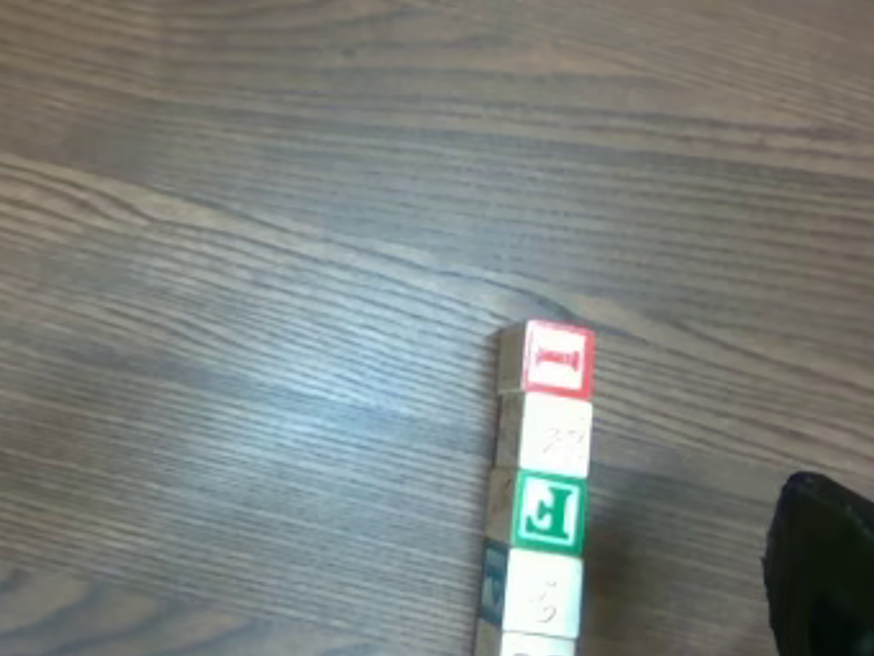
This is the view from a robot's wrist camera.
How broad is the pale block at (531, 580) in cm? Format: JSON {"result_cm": 3.8}
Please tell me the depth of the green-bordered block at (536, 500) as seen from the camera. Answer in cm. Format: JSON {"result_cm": 32.8}
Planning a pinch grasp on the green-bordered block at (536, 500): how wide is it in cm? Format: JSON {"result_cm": 3.8}
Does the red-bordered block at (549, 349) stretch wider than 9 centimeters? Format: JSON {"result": false}
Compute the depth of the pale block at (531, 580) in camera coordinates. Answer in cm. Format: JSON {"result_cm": 32.0}
